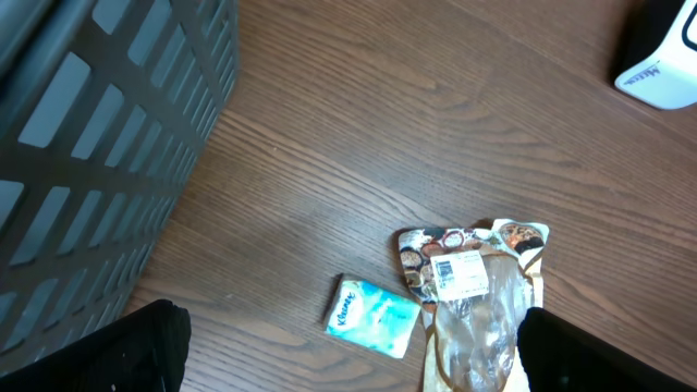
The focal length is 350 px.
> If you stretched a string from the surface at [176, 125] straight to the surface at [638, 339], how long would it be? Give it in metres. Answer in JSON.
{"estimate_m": 0.503}
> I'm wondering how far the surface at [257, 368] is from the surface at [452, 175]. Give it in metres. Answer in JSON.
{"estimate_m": 0.264}
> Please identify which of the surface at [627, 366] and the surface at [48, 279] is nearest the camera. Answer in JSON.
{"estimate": "surface at [627, 366]"}
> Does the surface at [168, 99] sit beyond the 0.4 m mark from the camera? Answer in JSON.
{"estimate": false}
